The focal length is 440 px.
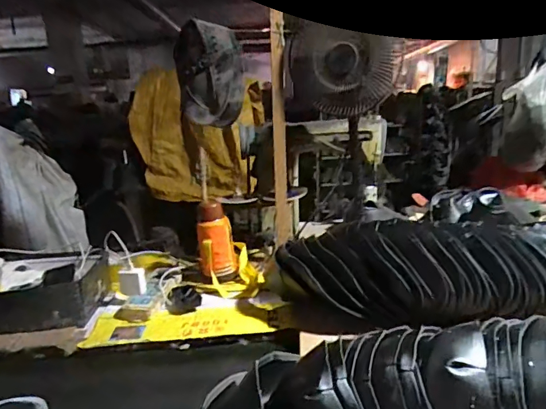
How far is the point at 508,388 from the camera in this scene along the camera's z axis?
0.438 m

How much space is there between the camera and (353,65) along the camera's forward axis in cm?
105.5

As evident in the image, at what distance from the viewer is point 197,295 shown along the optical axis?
1.027 meters

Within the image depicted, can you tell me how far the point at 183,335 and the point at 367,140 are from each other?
86.4 cm

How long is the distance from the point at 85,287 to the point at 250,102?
5.313 ft

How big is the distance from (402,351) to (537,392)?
0.133 m

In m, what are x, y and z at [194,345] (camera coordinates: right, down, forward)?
(-0.160, 0.290, 0.902)

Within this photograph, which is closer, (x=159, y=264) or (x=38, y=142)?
(x=159, y=264)

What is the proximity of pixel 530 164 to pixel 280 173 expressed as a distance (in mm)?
942

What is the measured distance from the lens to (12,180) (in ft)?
5.632

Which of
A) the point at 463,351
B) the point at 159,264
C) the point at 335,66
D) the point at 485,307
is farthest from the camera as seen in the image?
the point at 159,264

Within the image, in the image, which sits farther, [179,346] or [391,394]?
[179,346]

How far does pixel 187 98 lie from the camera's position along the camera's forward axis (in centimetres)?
110.4

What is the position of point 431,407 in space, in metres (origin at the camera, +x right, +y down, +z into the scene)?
(0.161, 0.207, 0.447)

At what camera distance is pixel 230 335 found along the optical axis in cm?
88.9

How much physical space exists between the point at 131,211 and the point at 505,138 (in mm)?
2010

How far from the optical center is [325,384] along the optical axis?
0.485 metres

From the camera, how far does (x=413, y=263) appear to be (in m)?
0.811

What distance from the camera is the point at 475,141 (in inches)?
80.63

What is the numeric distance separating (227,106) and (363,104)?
339 mm

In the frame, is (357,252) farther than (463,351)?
Yes

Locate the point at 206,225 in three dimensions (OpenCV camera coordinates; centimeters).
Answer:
(-16.8, 5.4, 111.5)

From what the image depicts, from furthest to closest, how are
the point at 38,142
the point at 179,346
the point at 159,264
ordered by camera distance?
the point at 38,142
the point at 159,264
the point at 179,346
